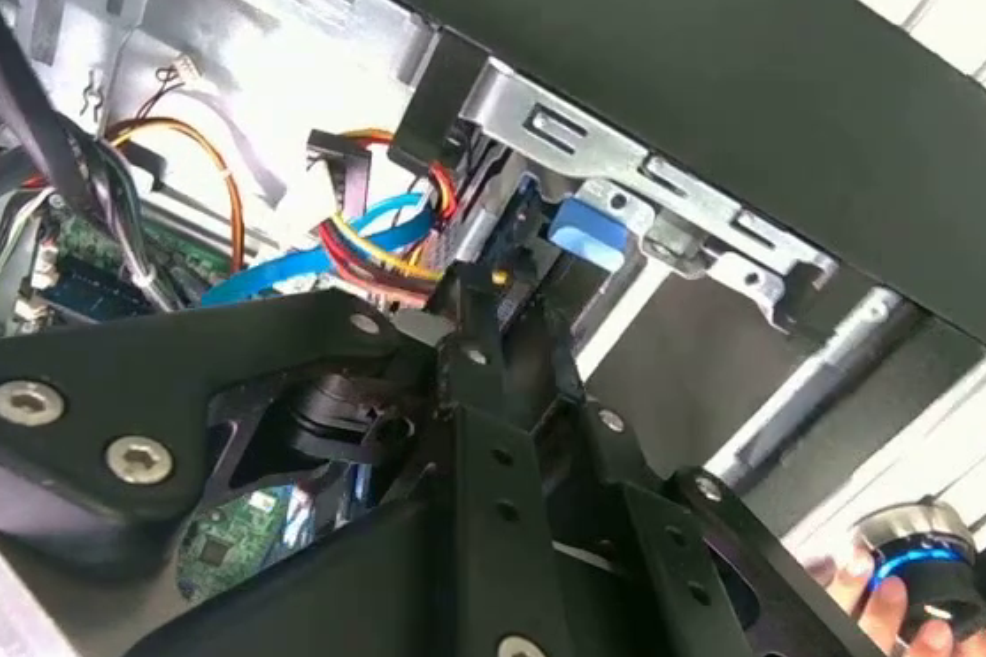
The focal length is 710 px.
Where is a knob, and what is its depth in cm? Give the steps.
Location: (917, 587)
Edge pixels: (905, 503), (935, 619)
Size in pixels = √((935 - 905)² + (619 - 503)²) = 120 px
Real size ≈ 6.3 cm
Distance = focal length · real size / size in pixels = 710 · 6.3 / 120 = 37.3 cm
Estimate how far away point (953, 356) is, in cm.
14.5
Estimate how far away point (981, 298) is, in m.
0.14
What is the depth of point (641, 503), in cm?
9.7
